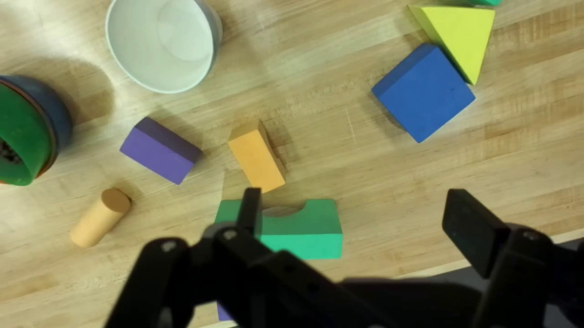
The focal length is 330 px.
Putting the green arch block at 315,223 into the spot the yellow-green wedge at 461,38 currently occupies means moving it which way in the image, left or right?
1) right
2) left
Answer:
1) right
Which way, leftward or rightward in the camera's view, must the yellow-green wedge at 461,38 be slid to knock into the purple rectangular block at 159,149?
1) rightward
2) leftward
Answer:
2) leftward
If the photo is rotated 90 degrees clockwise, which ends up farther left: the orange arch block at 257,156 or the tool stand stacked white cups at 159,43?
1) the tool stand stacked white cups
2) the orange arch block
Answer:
2) the orange arch block
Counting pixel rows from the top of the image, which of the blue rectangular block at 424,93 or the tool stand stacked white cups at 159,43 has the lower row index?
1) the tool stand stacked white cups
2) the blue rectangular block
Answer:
1) the tool stand stacked white cups
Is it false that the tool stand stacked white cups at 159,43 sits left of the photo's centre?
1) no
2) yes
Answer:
1) no
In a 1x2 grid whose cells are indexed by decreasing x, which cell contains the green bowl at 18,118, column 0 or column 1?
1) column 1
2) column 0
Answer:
1) column 1
